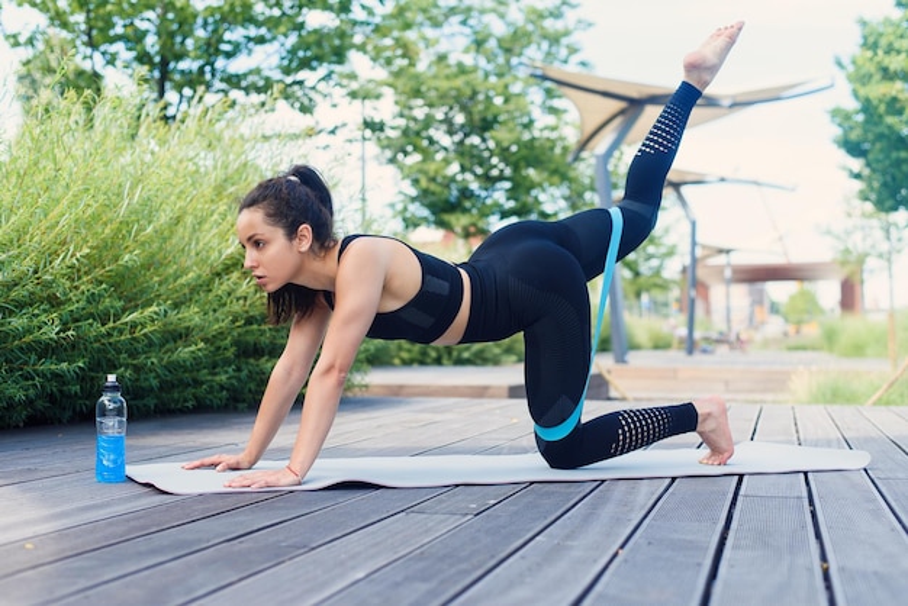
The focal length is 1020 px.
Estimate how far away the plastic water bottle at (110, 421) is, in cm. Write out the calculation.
Edge pixels: (112, 373), (110, 483)
True size ≈ 33.2 cm
Size in the image = √((112 − 110)² + (483 − 373)²) = 110 px
Distance = focal length × true size / size in the image = 1020 × 33.2 / 110 = 307.9 cm
